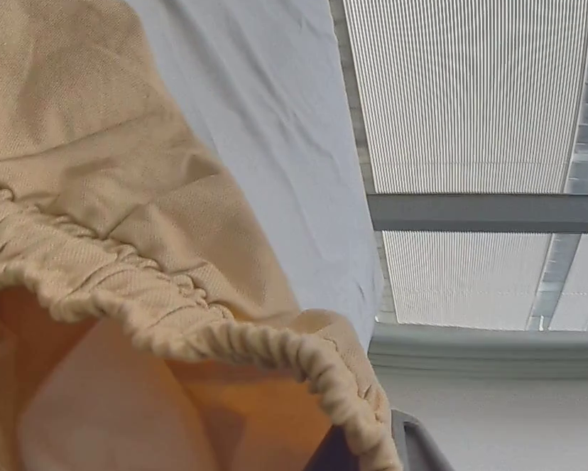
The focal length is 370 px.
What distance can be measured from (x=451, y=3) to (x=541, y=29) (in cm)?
29.7

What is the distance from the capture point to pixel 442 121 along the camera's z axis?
119.9 cm

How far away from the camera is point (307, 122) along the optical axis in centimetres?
82.1

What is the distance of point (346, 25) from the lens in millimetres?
1070

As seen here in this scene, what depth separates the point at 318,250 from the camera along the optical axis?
0.912 meters

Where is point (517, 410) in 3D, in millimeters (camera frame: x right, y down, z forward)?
(1179, 987, 1646)

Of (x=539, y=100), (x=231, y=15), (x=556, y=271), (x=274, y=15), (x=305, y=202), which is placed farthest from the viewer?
(x=556, y=271)

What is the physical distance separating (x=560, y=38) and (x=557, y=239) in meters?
0.795

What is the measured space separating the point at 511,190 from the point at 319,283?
92.4cm

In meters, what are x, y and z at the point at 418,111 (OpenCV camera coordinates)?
(0.431, -0.445, 1.203)

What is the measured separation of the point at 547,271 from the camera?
134.9 cm

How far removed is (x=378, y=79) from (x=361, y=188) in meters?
0.390

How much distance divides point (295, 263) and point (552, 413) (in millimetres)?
1830

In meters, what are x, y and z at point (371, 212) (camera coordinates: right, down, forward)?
(0.317, -0.094, 1.479)

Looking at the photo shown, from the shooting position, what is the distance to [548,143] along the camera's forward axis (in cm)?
109.3

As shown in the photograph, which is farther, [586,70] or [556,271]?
[556,271]

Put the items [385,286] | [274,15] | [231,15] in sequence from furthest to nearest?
[385,286], [274,15], [231,15]

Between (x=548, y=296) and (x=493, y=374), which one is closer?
(x=548, y=296)

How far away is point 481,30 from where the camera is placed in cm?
93.0

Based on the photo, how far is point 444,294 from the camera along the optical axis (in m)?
1.585

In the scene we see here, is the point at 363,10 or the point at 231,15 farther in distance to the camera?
the point at 363,10

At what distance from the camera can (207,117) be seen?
1.636 ft

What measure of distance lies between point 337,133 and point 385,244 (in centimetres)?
64.5
